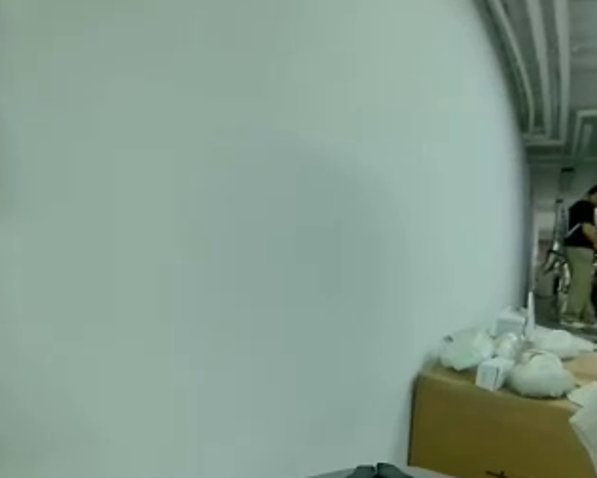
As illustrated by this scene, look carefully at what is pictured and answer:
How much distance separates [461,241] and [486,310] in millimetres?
554

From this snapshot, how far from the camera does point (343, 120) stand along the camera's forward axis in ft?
1.54

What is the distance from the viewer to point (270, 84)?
1.211 feet

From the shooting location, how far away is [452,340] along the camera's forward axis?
65.5 cm

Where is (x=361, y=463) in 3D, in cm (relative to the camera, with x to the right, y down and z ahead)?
(11.3, 45.7, 45.9)

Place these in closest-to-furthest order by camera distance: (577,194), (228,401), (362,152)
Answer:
(228,401)
(362,152)
(577,194)

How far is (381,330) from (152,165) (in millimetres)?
475

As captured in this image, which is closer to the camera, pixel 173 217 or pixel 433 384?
pixel 173 217

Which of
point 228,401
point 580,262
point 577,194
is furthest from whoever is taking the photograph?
point 577,194

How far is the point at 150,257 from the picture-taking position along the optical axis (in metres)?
0.27

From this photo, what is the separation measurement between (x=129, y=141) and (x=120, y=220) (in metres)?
0.07

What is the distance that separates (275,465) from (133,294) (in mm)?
306

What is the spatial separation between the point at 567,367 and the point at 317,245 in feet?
2.81

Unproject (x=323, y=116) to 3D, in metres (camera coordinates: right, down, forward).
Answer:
(0.032, -0.182, 0.435)

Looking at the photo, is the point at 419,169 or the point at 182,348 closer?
the point at 182,348

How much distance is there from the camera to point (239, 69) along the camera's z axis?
33.9 cm

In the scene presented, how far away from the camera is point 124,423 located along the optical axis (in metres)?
0.23

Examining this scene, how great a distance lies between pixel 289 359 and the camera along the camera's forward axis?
0.38 metres

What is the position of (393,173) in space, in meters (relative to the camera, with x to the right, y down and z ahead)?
(0.188, -0.141, 0.585)

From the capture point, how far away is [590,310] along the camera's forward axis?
2.16 meters

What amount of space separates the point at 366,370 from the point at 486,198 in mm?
1104

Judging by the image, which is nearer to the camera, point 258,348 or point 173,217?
point 173,217

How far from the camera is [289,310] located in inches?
15.13
